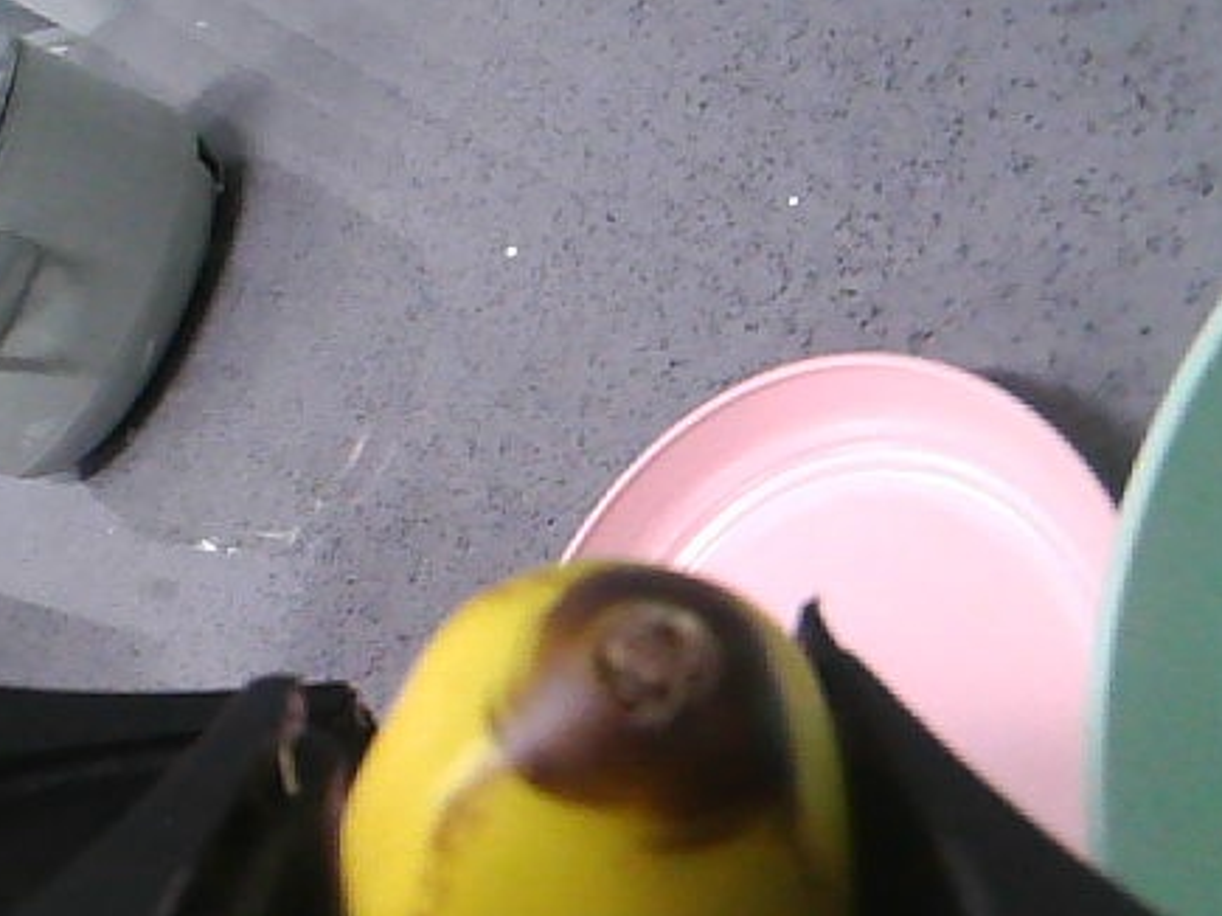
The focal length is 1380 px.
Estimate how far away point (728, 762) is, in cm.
8.1
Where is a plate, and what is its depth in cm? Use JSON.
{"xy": [886, 487], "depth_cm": 33.8}
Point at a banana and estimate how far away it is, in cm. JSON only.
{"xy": [599, 847], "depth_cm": 7.8}
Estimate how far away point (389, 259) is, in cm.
63.3
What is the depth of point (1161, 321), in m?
0.307
